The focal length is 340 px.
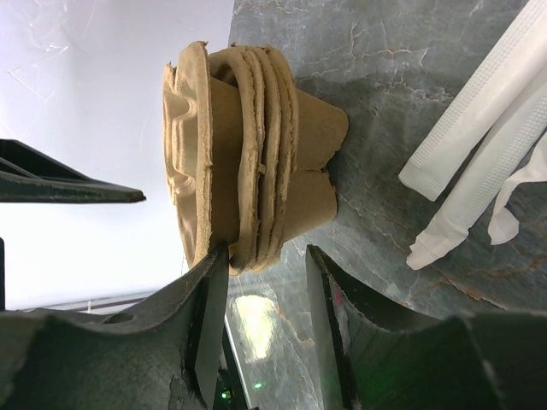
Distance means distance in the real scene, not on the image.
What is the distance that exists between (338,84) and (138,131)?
360 mm

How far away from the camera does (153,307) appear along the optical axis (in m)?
0.082

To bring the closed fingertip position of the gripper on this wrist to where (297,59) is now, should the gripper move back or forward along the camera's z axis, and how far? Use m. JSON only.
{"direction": "forward", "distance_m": 0.059}

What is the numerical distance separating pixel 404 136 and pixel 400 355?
0.341ft

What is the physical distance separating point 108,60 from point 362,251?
37.1 cm

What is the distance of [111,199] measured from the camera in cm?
14.1

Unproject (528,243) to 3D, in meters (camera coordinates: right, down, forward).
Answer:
(0.073, 0.011, 0.094)

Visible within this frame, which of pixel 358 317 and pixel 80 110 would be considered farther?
pixel 80 110

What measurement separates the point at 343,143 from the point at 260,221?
0.067 metres

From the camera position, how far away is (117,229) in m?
0.566

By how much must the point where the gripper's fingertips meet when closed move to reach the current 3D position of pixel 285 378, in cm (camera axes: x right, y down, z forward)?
(1.2, 11.1, 10.3)

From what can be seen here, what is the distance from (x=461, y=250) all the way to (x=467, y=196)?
0.020m

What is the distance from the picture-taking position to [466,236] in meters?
0.110

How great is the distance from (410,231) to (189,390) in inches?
3.91

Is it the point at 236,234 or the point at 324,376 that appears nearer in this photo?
the point at 324,376

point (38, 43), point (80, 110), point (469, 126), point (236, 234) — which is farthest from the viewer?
point (80, 110)

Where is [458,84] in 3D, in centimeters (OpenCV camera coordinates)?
(6.2, -4.0, 11.1)

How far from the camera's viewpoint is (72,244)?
55.5 centimetres

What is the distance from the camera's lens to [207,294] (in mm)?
94

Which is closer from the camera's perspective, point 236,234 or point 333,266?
point 333,266

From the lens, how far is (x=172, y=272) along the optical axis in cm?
69.8

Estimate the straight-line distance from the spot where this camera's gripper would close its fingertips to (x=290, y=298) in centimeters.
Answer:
10.1

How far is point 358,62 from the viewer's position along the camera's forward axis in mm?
156

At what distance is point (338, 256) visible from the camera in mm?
180

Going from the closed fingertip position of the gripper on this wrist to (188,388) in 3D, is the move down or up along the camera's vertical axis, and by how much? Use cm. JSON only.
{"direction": "down", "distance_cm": 2.1}

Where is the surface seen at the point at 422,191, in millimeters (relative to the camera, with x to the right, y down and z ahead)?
(52, -5, 114)

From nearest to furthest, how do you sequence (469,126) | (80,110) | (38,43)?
(469,126), (38,43), (80,110)
